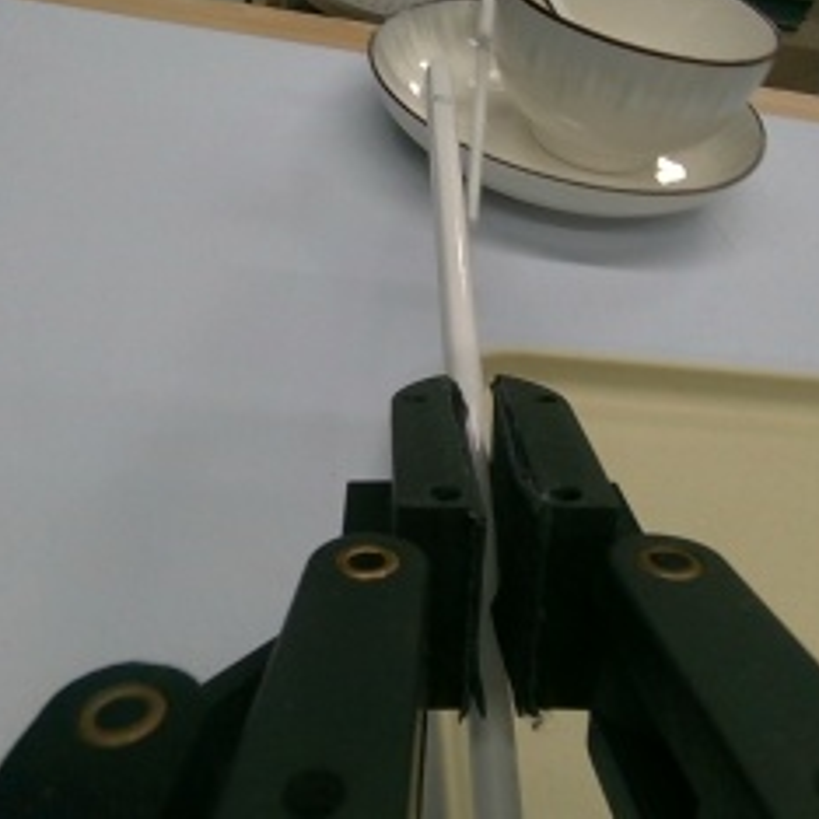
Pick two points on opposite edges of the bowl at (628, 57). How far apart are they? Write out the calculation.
Real span ≈ 9.9 cm
Edge pixels: (502, 75), (764, 75)
Apparent span = 764 − 502 = 262 px
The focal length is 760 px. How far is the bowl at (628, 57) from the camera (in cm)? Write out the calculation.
Distance from the camera = focal length × real span ÷ apparent span = 760 × 9.9 ÷ 262 = 28.7 cm
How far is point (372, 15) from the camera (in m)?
1.605
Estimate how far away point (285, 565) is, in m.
0.186
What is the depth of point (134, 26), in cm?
37.4
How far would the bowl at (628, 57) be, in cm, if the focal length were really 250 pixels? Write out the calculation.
Distance from the camera = focal length × real span ÷ apparent span = 250 × 9.9 ÷ 262 = 9.4 cm
